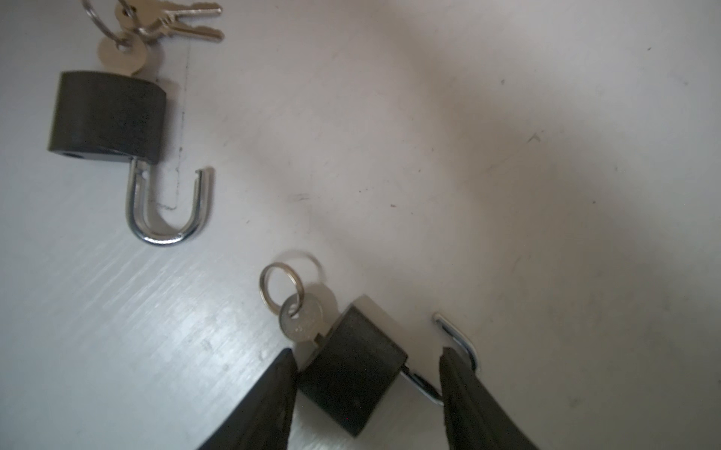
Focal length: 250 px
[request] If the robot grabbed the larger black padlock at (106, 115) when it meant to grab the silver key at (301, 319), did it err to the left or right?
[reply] Left
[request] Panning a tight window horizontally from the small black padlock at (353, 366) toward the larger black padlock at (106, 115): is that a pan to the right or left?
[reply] Left
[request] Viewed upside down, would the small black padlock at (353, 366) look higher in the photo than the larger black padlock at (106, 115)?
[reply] Yes
